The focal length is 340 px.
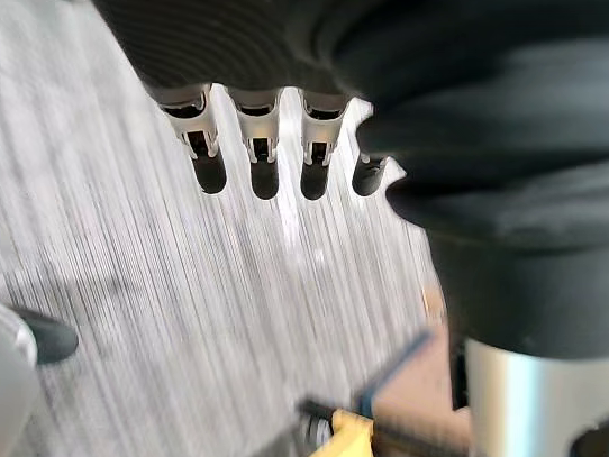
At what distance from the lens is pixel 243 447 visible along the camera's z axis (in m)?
0.642

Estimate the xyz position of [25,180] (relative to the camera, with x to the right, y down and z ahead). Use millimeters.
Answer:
(-414, -71, 494)

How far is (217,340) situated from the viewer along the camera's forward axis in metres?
0.642

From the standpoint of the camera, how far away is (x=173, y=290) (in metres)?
0.604

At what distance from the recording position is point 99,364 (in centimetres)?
51.2

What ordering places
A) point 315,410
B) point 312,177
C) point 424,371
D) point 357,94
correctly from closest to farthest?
point 357,94
point 312,177
point 315,410
point 424,371

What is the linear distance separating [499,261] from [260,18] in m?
0.057

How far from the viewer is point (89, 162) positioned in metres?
0.552

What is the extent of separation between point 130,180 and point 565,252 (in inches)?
25.41

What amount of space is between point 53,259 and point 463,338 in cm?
60.0

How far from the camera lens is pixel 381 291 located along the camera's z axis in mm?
1014

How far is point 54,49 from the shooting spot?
0.532m

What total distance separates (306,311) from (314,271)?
101mm

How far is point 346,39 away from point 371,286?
969 millimetres

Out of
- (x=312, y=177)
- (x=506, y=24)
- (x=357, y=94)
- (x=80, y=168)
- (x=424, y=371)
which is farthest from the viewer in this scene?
(x=424, y=371)

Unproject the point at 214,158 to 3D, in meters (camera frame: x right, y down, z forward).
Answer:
(-0.040, -0.030, 0.148)

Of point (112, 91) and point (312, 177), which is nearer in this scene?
point (312, 177)

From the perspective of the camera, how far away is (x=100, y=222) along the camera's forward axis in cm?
54.8

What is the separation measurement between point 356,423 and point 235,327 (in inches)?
12.69

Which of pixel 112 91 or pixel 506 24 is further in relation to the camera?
pixel 112 91

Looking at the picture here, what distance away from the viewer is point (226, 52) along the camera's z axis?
74 millimetres

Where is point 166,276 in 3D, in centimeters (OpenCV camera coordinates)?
(-25.0, 8.8, 60.0)

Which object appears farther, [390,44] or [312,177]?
[312,177]
